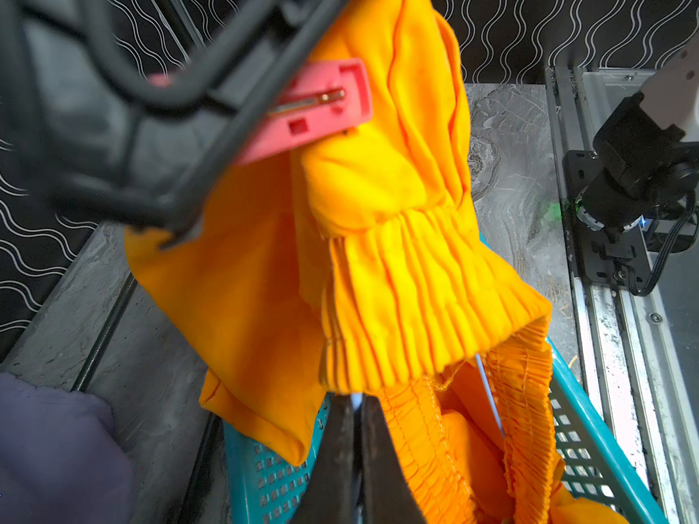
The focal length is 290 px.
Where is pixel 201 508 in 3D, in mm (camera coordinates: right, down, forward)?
(-147, 229, 309)

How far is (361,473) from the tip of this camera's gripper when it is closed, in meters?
0.026

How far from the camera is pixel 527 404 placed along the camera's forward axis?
0.153m

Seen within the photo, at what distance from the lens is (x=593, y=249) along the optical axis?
13.74 inches

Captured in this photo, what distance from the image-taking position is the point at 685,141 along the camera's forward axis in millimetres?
226

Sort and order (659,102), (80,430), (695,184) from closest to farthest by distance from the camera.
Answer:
1. (659,102)
2. (695,184)
3. (80,430)

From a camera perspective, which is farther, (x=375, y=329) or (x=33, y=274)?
(x=33, y=274)

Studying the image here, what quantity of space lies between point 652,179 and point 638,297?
0.444 feet

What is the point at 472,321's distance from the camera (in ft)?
0.270

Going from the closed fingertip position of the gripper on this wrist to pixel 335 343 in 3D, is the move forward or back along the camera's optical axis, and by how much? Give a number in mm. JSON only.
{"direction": "back", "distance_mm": 18}

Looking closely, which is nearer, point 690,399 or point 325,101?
point 325,101

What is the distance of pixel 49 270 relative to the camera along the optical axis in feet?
1.480

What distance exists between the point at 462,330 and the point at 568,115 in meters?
0.558

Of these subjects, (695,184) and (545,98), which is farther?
(545,98)

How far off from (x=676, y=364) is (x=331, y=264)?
41.6 cm

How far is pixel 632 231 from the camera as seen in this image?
348 millimetres

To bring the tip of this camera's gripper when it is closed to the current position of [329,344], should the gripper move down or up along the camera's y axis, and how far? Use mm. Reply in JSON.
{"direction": "up", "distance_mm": 26}

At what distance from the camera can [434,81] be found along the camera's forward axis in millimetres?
91

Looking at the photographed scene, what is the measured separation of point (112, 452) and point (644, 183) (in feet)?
2.018

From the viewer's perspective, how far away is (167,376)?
14.68 inches

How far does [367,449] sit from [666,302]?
43.5cm

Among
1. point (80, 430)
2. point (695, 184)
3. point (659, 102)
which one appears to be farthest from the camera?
point (80, 430)

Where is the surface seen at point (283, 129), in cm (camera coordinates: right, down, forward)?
(-1.4, -2.6, 6.2)

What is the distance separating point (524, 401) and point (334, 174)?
0.154 metres

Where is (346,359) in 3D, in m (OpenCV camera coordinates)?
(-0.001, 0.023, 0.077)

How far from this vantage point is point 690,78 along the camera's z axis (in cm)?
20.6

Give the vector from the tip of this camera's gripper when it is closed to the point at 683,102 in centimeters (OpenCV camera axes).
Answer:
(25.9, -16.4, 11.7)
